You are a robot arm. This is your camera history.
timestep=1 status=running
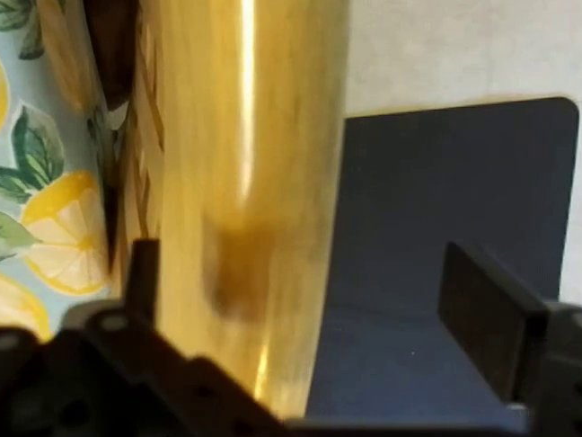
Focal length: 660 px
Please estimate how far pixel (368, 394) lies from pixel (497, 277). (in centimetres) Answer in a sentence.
Measured point to point, pixel (368, 394) and pixel (497, 277) are 140.7 cm apart.
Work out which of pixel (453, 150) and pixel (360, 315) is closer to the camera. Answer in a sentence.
Of pixel (453, 150) and pixel (360, 315), nearest the camera position is pixel (453, 150).
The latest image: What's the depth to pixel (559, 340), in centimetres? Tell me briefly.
The camera is separated from pixel (559, 340) by 12.3 cm.
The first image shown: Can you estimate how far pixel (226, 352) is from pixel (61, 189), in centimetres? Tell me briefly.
Going straight from pixel (61, 189) to pixel (226, 352) covers 23.8 cm.
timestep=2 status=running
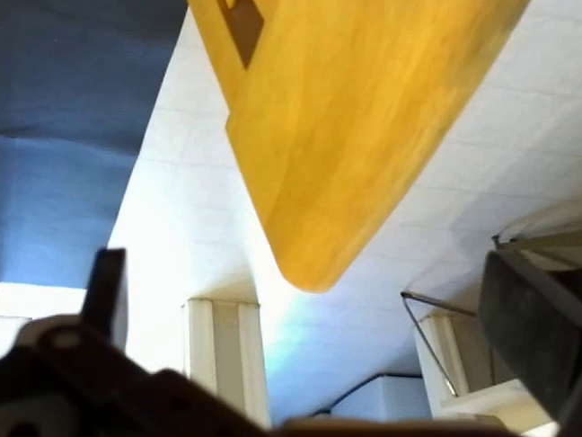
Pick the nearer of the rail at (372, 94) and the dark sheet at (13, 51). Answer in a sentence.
Comparing how far the rail at (372, 94) and the dark sheet at (13, 51) are from the camera, the nearer is the rail.
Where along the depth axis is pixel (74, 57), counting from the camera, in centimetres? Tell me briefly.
The camera is separated from pixel (74, 57) by 147.7 cm.
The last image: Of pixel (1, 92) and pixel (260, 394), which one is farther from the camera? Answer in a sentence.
Comparing how far pixel (260, 394) and pixel (1, 92) are from the camera, the farther is pixel (260, 394).
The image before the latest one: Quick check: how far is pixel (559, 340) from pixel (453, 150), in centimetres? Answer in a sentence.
A straight line from pixel (559, 340) to pixel (453, 150) would be 110.9 cm long.
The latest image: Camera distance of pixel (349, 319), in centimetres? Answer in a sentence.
From where the picture was taken, pixel (349, 319) is about 301.3 cm away.
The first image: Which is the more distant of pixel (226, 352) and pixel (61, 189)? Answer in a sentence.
Depth comparison of pixel (226, 352) and pixel (61, 189): the farther is pixel (61, 189).
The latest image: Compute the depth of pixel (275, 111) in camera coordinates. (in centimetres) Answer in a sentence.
Seen from the camera, pixel (275, 111) lies at a depth of 27.9 cm.
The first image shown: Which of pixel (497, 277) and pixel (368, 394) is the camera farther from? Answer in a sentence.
Comparing how far pixel (497, 277) and pixel (368, 394) are from the camera, the farther is pixel (368, 394).
